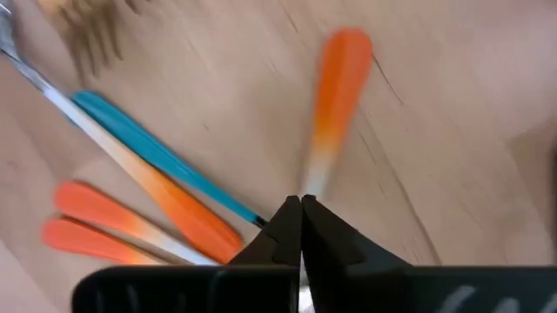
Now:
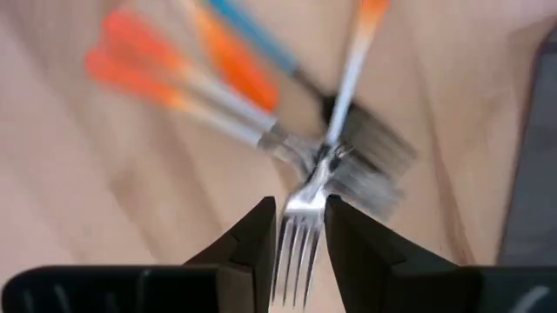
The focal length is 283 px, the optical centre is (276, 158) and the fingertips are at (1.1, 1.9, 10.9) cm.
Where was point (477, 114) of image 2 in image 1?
[489, 237]
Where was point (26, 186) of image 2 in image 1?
out of view
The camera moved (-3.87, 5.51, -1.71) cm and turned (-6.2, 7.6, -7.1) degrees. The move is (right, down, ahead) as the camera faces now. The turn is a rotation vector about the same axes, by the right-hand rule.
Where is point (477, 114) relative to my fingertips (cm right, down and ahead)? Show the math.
Match in image 1: (489, 237)
Lens distortion: small
Corrected for the turn = (489, 237) rotated by (6.2, -7.6, 7.1) degrees = (423, 221)
Parallax in y = 221 - 114 = 107 px
Pixels from centre = 221 - 158 = 63 px
Depth = (focal length * move down - pixels from centre * move ahead) / parallax = (283 * 5.51 - 63 * (-1.71)) / 107 = (1559.33 - (-107.73)) / 107 = 1667.06 / 107 = 15.6 cm
Right of the camera = (x - centre x) * depth / focal length = (477 - 276) * 15.6 / 283 = 11.1 cm
Down from the camera = (y - centre y) * depth / focal length = (114 - 158) * 15.6 / 283 = -2.4 cm
From the fingertips = (right, down, depth) - fingertips = (11.1, -2.4, 15.6) - (1.1, 1.9, 10.9) = (10.0, -4.3, 4.7) cm
Between the fingers? no
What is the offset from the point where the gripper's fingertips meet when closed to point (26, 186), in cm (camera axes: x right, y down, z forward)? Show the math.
Match in image 1: out of view, so can't triangulate
Depth by eye ~ 15.7 cm
Right of the camera ~ -14.1 cm
Down from the camera ~ 1.6 cm
From the fingertips = (right, down, depth) - fingertips = (-14.1, 1.6, 15.7) - (1.1, 1.9, 10.9) = (-15.2, -0.3, 4.8) cm
Between the fingers? no
